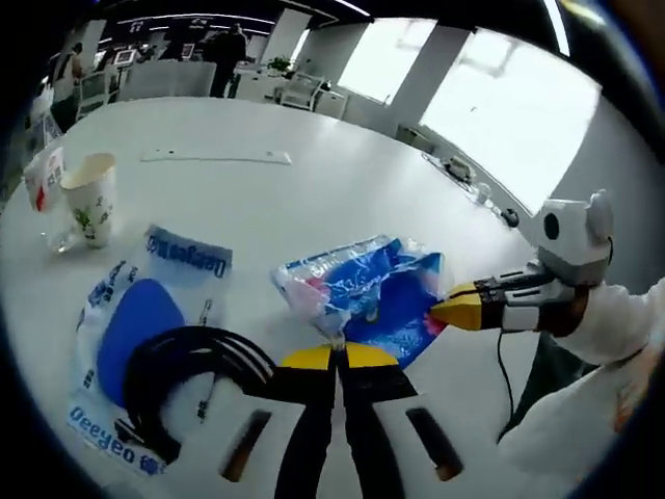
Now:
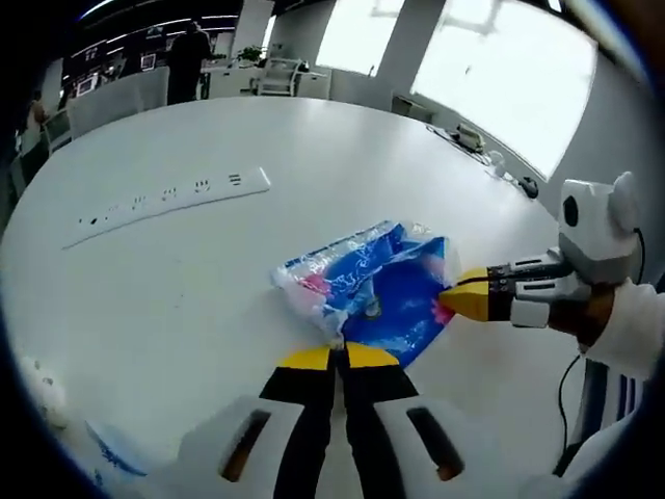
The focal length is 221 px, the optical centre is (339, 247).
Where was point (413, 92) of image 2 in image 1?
[421, 124]
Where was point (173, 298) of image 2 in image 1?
[232, 192]
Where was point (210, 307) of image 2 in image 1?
[253, 199]
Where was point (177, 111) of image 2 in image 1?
[221, 104]
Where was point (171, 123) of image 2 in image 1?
[220, 111]
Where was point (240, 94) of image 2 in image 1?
[264, 100]
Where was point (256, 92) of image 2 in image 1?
[278, 100]
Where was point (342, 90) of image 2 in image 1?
[355, 113]
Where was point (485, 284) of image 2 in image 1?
moved
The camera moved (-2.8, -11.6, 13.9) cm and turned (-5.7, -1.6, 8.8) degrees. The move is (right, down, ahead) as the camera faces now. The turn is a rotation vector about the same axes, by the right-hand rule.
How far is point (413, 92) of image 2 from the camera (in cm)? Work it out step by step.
Match in image 1: (421, 124)
Lens distortion: too large to triangulate
Estimated depth ≈ 193.9 cm
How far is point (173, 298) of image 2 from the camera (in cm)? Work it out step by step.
Match in image 1: (232, 192)
Lens distortion: too large to triangulate
Estimated depth ≈ 12.4 cm
